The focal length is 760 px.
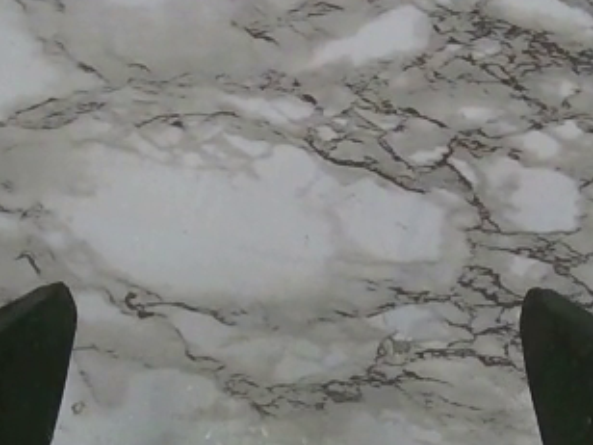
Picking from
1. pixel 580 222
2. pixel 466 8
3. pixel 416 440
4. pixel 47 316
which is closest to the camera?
pixel 47 316

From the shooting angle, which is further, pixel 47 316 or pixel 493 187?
pixel 493 187

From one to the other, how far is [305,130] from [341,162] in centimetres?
1.6

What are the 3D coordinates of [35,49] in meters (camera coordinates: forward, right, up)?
(0.243, -0.083, 0.055)

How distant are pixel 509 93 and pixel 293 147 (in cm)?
7.0

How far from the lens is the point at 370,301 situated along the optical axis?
208mm

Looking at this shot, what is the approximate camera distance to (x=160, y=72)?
9.37 inches

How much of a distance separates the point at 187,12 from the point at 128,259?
0.281ft

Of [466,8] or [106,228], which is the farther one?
[466,8]

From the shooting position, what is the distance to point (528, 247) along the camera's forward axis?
0.213 meters

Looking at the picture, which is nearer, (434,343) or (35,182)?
(434,343)

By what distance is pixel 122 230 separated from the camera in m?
0.218

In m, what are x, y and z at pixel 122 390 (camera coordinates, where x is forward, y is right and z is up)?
(0.201, -0.046, -0.044)

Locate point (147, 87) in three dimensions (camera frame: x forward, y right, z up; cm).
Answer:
(23.6, -4.6, 4.2)

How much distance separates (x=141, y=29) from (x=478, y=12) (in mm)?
110

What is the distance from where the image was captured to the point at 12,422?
4.86 inches

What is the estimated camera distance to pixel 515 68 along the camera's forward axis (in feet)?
0.773

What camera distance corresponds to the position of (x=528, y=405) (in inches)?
7.71

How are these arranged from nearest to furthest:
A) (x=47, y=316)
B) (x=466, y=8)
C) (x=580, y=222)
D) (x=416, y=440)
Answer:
1. (x=47, y=316)
2. (x=416, y=440)
3. (x=580, y=222)
4. (x=466, y=8)

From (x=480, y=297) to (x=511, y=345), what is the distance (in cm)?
1.5

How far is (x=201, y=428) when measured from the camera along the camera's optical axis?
19.7cm

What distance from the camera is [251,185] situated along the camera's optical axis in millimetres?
222
